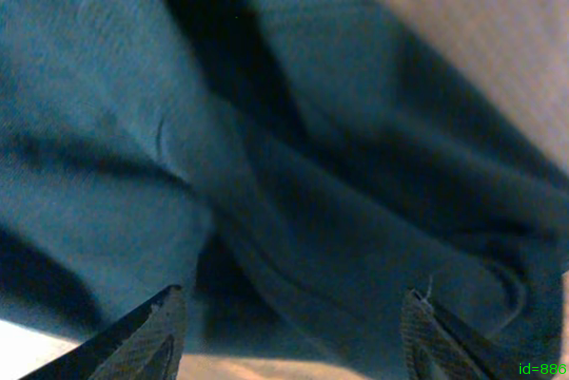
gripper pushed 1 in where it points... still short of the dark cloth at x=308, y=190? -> yes
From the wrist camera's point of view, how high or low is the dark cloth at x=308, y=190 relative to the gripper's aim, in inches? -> up: 0.6
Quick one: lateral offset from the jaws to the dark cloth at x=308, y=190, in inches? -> right: 0.2
